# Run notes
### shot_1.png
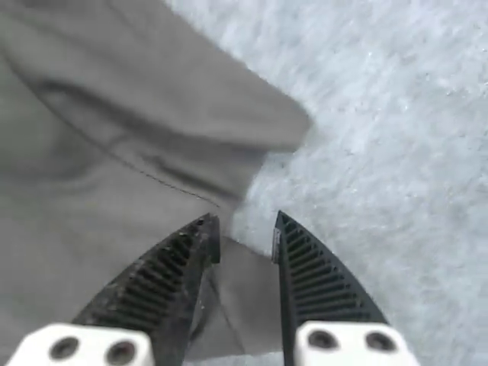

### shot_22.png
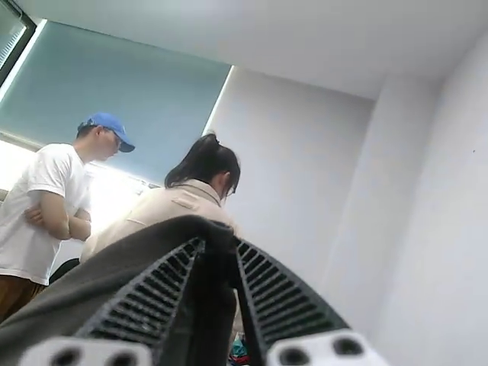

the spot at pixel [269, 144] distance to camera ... 225.6 centimetres.
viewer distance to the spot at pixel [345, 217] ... 183.2 centimetres.
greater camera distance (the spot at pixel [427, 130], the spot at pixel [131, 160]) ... The spot at pixel [131, 160].
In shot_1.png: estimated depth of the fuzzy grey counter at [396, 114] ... 15.8 centimetres.
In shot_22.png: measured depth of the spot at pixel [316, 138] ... 220.7 centimetres.
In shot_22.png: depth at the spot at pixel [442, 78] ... 192.4 centimetres.
